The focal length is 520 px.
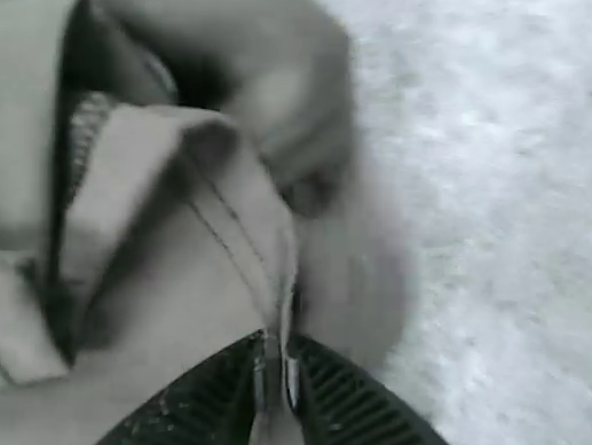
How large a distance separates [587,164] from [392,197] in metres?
0.068

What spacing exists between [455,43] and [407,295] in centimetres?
8.6

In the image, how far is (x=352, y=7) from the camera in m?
0.167

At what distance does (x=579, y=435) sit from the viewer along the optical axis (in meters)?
0.202

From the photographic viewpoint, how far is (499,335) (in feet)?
0.634

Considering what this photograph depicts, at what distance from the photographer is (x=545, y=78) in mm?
173

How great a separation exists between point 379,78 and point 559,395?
0.137m

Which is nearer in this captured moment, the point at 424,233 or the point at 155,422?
the point at 155,422

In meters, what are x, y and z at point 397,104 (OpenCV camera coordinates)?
(0.034, -0.039, 0.174)

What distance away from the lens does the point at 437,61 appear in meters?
0.171

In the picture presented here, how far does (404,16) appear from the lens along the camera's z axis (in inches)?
6.61

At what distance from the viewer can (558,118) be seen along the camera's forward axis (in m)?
0.175

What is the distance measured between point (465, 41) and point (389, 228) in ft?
0.213

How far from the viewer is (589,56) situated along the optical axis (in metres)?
0.171

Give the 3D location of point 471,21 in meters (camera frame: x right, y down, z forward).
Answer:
(0.056, -0.064, 0.168)

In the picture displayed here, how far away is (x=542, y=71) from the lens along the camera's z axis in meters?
0.172

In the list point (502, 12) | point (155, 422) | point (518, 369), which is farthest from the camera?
point (518, 369)

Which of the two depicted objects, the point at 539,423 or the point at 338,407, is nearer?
the point at 338,407

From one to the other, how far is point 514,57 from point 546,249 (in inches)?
2.65

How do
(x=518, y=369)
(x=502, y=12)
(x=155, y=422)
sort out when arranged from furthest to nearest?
(x=518, y=369)
(x=502, y=12)
(x=155, y=422)

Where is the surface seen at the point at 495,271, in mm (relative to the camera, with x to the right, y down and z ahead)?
(72, 18, 188)

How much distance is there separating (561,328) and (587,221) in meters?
0.041
